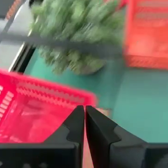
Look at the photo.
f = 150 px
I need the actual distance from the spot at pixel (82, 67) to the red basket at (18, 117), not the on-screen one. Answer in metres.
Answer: 0.129 m
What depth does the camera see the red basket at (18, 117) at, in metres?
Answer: 0.234 m
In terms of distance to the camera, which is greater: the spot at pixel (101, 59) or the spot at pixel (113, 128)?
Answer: the spot at pixel (101, 59)
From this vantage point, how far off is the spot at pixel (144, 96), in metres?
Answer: 0.269 m
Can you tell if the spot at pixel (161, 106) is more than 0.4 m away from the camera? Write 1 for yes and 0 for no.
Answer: 0
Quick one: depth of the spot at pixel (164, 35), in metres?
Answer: 0.316 m
